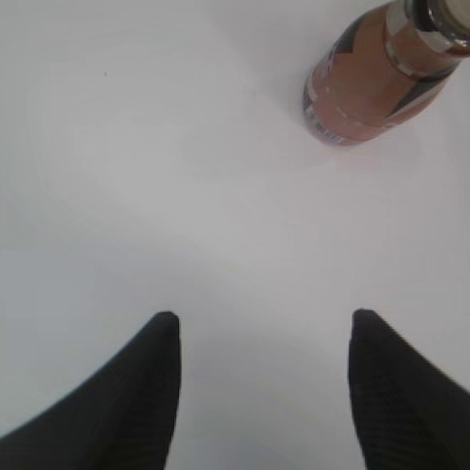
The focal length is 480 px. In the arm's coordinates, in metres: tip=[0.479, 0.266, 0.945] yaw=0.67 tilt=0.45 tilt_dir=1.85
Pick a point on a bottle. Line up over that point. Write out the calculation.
Bottle: at (394, 69)
Going straight down, the gripper lands at: (210, 283)
Error right in the picture ≈ 0.069 m
Error up in the picture ≈ 0.100 m
Picture right, in the arm's axes = (cos(yaw), sin(yaw)) = (cos(0.67), sin(0.67)) = (0.784, 0.621)
Picture up, in the arm's axes = (-sin(yaw), cos(yaw)) = (-0.621, 0.784)
Move = error right × picture right + error up × picture up = 0.069 × (0.784, 0.621) + 0.100 × (-0.621, 0.784) = (-0.008, 0.121) m
Target = tip + move = (0.479, 0.266) + (-0.008, 0.121) = (0.471, 0.387) m
Distance to move = √((-0.008)² + 0.121²) = 0.121 m
Already lined up (within 0.02 m)? 0.121 ≥ 0.02, so no
